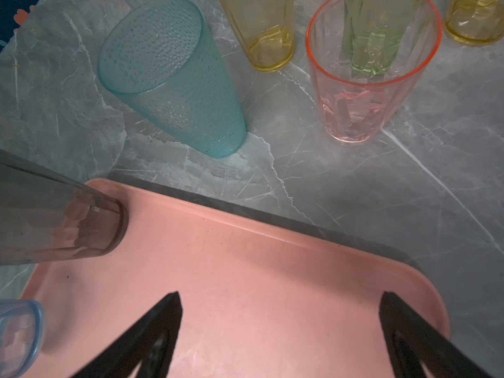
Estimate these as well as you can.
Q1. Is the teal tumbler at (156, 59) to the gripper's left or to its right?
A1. left

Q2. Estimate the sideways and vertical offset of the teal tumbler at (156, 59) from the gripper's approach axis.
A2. left by 3.9 in, up by 3.7 in

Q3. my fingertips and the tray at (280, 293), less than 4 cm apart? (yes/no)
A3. no

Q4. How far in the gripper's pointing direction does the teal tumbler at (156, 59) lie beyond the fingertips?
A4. roughly 5.5 in

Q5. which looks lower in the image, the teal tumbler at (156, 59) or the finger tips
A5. the finger tips

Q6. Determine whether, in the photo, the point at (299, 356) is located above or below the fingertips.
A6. below

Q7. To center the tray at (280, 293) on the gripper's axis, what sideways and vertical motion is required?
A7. right by 0.1 in, down by 2.9 in

